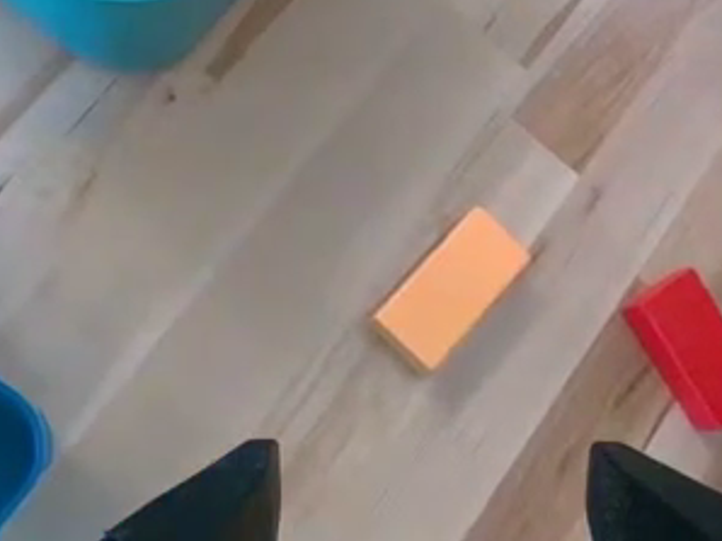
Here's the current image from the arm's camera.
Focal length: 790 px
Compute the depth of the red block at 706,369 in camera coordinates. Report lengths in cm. 31.0 cm
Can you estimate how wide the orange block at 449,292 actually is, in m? 0.030 m
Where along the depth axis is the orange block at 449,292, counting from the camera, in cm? 29.0 cm
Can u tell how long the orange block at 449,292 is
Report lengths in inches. 2.4 in
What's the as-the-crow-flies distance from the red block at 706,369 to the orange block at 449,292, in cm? 11.0 cm
